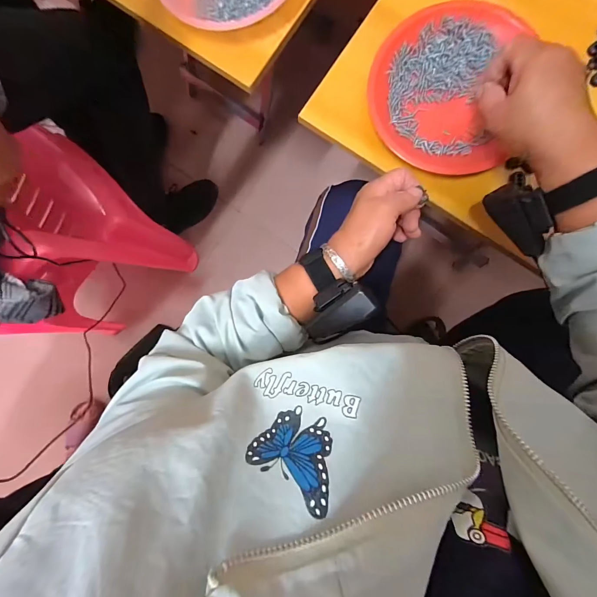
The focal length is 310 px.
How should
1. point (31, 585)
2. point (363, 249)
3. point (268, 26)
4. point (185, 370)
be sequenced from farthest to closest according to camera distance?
point (268, 26), point (363, 249), point (185, 370), point (31, 585)

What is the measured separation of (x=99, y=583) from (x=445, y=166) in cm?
43.6

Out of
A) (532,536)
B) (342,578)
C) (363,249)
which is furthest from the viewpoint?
(363,249)

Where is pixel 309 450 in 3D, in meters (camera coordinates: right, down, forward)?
(0.006, 0.082, 0.167)

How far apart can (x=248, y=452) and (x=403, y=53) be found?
448 mm

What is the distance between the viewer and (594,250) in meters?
0.257

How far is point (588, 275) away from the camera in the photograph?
0.850 ft

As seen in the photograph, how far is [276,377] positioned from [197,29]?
0.463 m

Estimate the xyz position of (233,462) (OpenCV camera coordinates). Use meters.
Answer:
(-0.033, 0.081, 0.152)

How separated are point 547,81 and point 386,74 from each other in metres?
0.172

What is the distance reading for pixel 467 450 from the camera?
18.3 cm

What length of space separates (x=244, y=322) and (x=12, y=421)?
1162 millimetres

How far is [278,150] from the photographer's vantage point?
2.930 feet

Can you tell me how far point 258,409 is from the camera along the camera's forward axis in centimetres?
18.0

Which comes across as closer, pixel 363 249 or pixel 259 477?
pixel 259 477

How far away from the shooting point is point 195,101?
35.27 inches

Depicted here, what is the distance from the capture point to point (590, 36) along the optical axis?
1.195 feet

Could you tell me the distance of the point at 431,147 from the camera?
0.372 metres

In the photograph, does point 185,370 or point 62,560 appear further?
point 185,370

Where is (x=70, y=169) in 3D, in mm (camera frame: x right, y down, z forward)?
(-470, -267, 610)

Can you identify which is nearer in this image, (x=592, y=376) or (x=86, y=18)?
(x=592, y=376)

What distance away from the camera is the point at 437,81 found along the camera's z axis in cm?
37.2

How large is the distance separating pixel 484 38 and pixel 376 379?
42.0 centimetres
